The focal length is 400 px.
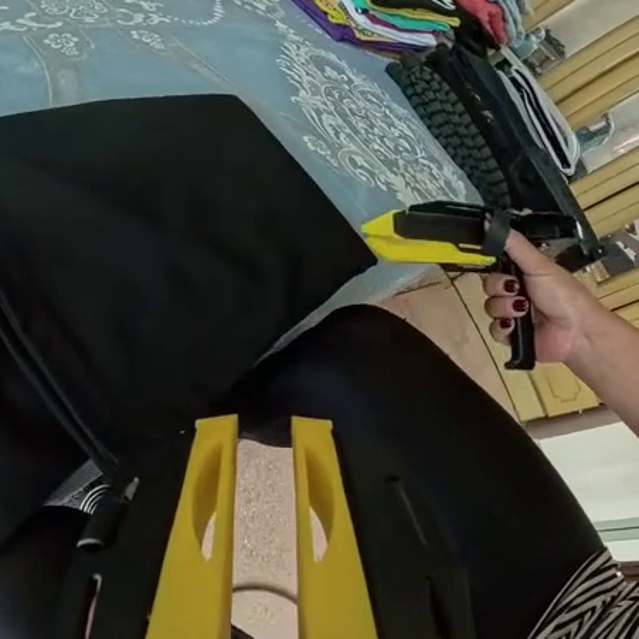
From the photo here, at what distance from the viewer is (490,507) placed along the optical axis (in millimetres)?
276

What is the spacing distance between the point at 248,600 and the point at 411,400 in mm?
733

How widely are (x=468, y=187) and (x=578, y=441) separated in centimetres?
138.9

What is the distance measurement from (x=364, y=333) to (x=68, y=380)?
0.259 meters

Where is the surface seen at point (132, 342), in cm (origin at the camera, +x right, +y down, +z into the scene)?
(-12.1, 1.0, 24.3)

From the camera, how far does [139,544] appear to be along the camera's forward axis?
0.067m

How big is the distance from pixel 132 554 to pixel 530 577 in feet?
1.019

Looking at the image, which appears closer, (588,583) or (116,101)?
(588,583)

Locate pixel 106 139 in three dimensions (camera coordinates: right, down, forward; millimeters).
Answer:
(-171, -166, 306)

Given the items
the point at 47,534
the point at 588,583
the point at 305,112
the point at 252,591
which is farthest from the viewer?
the point at 252,591

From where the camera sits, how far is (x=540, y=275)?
0.307 metres

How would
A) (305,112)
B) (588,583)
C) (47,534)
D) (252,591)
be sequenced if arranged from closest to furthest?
(47,534)
(588,583)
(305,112)
(252,591)

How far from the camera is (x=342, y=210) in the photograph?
19.11 inches

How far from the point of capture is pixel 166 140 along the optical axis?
342mm

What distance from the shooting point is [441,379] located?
1.170 ft

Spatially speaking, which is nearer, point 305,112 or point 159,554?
point 159,554

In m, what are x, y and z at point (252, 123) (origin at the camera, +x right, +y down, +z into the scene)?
(-0.066, -0.221, 0.428)

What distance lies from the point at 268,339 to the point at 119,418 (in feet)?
0.423

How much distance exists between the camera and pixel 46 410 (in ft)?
0.632

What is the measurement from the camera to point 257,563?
786 millimetres

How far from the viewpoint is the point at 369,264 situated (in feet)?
1.318

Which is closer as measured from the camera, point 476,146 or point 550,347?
point 550,347

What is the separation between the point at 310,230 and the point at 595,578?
400 millimetres
